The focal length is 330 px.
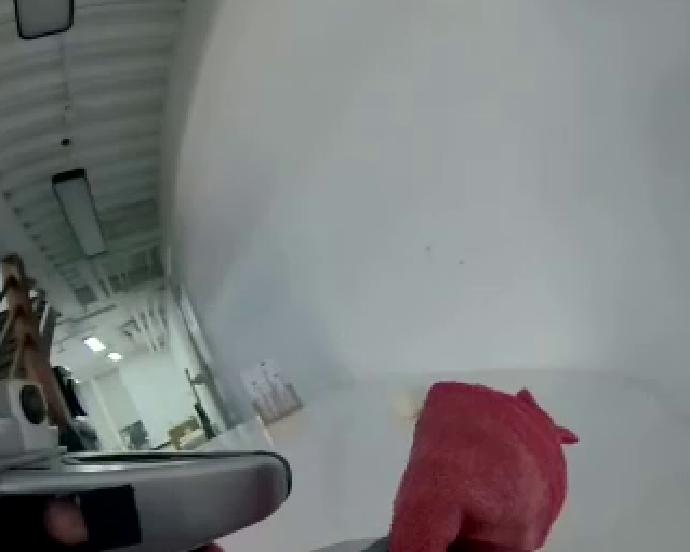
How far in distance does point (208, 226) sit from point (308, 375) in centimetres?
95.0

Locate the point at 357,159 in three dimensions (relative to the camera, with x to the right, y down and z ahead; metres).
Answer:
(0.019, -0.212, 0.612)

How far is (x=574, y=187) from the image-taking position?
30.8cm

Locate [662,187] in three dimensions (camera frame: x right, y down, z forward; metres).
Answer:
(0.291, -0.110, 0.229)

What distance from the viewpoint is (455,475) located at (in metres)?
0.081

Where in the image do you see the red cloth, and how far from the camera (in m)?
(466, 485), 0.079 m

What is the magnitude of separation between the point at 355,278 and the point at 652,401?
569 mm

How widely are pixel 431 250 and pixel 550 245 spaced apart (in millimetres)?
195

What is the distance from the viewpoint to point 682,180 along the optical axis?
0.212 metres

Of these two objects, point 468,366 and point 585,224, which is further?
point 468,366

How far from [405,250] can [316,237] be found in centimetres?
29.2

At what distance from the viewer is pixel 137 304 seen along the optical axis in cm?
385.6

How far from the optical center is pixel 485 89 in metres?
0.379

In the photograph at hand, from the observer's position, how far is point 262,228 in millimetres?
1057

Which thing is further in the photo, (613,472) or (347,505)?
(347,505)

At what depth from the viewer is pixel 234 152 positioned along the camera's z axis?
1128 millimetres

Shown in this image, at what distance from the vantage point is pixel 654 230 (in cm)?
24.0

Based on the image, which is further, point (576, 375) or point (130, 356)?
point (130, 356)
